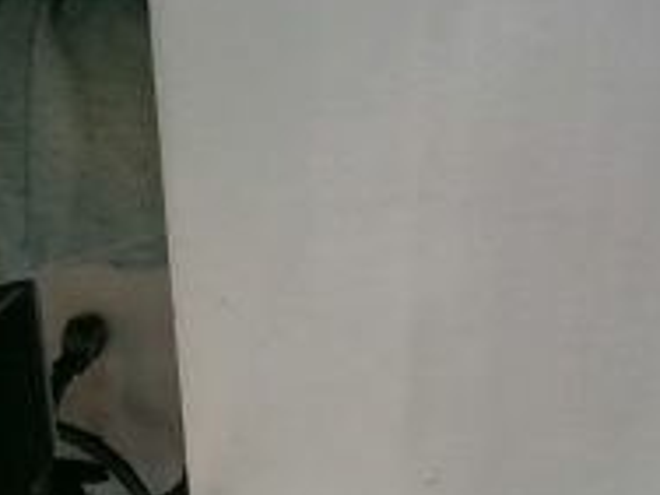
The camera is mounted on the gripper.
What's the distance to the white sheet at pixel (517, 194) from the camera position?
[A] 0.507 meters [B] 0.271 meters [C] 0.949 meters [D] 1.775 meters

[B]

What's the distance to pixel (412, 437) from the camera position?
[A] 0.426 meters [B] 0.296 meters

[B]

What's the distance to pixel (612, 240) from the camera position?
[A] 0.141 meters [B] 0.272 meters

[B]

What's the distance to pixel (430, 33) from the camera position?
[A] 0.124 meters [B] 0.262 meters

[B]

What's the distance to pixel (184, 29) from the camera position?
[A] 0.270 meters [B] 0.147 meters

[A]

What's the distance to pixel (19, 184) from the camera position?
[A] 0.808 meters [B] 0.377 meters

[B]

